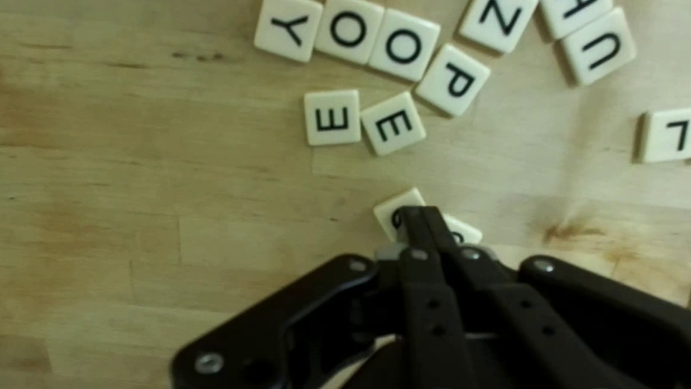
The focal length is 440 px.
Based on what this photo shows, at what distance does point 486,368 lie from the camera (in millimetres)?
87

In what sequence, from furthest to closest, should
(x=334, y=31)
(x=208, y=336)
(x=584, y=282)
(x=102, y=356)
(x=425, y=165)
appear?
(x=102, y=356)
(x=425, y=165)
(x=334, y=31)
(x=584, y=282)
(x=208, y=336)

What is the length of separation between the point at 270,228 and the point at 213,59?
0.220ft

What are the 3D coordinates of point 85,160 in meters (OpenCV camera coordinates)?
(-0.097, -0.013, 0.163)

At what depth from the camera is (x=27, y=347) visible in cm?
20.2

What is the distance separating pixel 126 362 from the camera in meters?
0.206

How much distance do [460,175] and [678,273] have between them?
10.6cm

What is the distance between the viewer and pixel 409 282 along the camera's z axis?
108 mm

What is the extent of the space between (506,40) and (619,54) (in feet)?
0.124

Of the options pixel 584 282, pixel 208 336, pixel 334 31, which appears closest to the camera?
pixel 208 336

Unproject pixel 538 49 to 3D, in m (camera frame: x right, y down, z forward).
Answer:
(0.064, -0.049, 0.148)

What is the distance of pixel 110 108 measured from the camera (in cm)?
15.5

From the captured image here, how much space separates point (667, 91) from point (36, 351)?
0.281m

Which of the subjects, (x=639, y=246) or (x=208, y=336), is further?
(x=639, y=246)

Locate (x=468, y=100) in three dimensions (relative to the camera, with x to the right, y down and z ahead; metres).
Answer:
(0.042, -0.032, 0.151)

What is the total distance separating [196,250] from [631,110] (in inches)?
6.76

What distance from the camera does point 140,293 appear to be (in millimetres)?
189

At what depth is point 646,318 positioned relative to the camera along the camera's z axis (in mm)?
100

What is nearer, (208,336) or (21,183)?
(208,336)

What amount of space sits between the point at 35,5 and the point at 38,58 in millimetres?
17

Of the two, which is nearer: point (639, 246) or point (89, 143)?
point (89, 143)

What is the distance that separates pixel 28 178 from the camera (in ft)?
0.544

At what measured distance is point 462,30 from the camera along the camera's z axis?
0.142 metres
